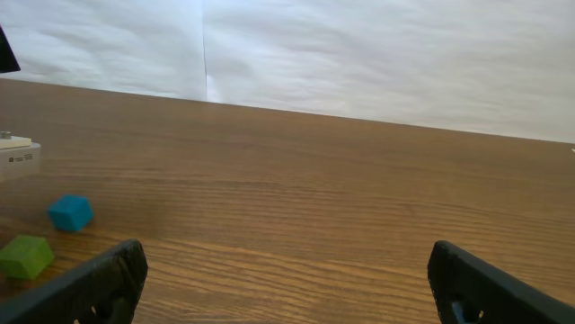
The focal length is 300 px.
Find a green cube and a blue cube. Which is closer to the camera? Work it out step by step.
Green cube: at (24, 256), depth ≈ 25.3 cm
Blue cube: at (71, 213), depth ≈ 30.6 cm
Compare the depths: 25.3 < 30.6
Closer to the camera: green cube
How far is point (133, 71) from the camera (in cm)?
63.1
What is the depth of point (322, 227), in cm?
35.2
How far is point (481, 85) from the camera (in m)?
0.57
